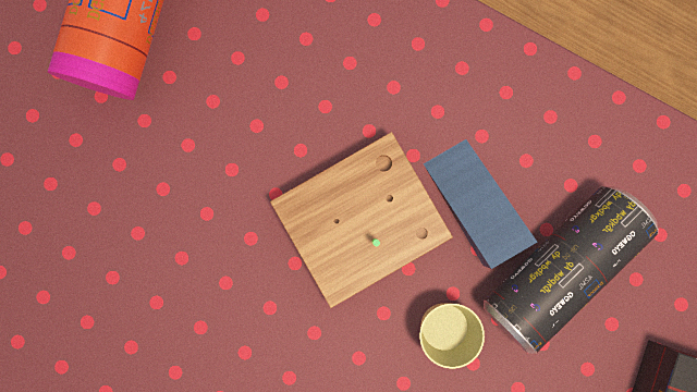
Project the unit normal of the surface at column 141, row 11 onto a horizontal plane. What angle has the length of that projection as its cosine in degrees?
30°
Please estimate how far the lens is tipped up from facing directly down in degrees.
2°
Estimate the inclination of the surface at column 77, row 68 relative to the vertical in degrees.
87°
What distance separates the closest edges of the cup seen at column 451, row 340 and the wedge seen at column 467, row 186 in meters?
0.03m
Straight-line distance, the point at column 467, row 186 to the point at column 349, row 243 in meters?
0.10m
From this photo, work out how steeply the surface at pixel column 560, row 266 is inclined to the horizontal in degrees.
29°
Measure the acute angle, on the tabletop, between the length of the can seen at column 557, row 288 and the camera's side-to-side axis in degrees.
44°
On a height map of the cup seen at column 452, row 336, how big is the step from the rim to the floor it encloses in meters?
0.03m
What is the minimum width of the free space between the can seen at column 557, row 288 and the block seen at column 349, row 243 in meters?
0.05m
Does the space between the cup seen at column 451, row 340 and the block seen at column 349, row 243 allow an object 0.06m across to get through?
no
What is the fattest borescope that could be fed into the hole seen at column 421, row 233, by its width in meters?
0.01m
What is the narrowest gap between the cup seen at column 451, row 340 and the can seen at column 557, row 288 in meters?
0.01m
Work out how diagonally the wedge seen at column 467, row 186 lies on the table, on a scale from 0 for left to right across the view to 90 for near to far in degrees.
60°
